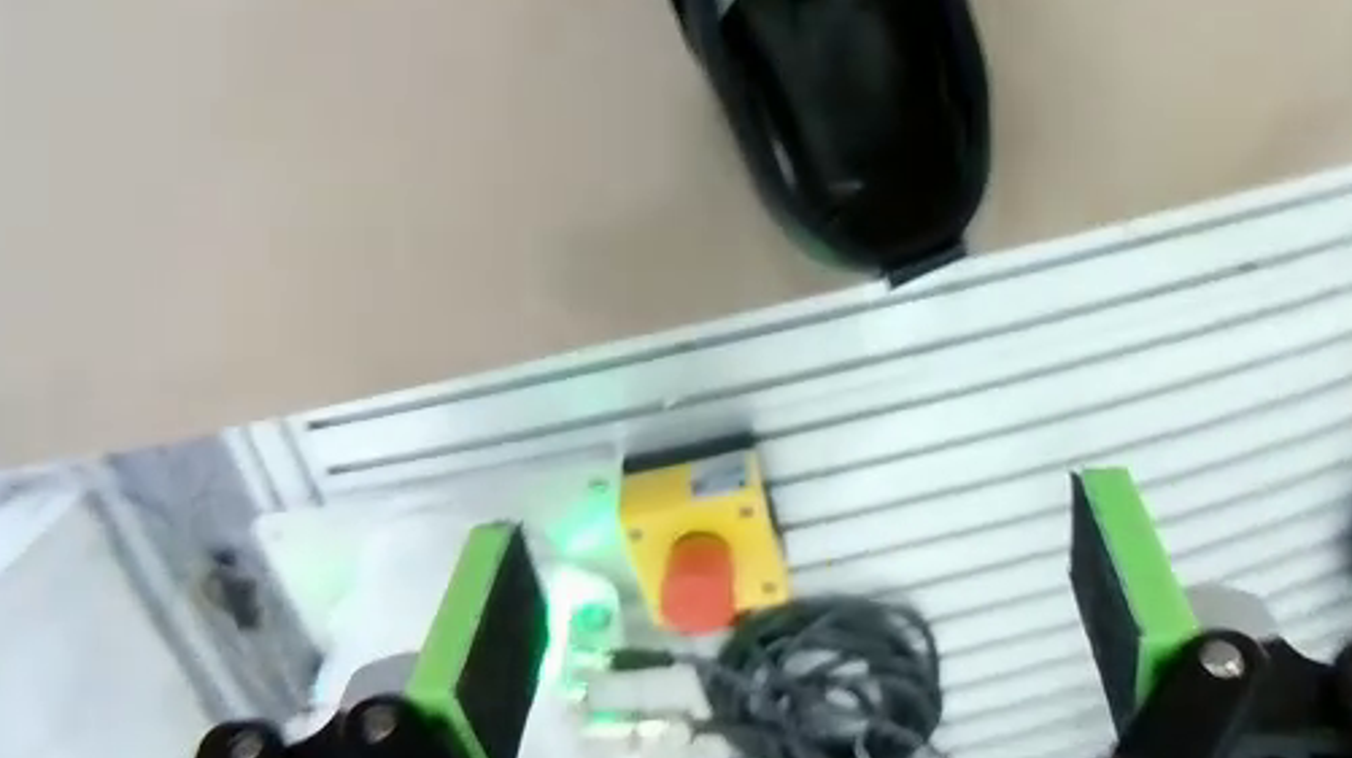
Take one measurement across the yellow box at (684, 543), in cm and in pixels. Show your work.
Actual span ≈ 7.6 cm
Edges: (630, 556), (774, 522)
Span in pixels = √((774 - 630)² + (556 - 522)²) = 148 px
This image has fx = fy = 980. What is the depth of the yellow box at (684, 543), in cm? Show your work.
Depth = focal length · actual span / span in pixels = 980 · 7.6 / 148 = 50.3 cm
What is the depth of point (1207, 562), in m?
0.56
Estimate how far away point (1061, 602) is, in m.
0.56
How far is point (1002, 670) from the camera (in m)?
0.57
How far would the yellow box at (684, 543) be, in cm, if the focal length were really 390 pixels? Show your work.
Depth = focal length · actual span / span in pixels = 390 · 7.6 / 148 = 20.0 cm
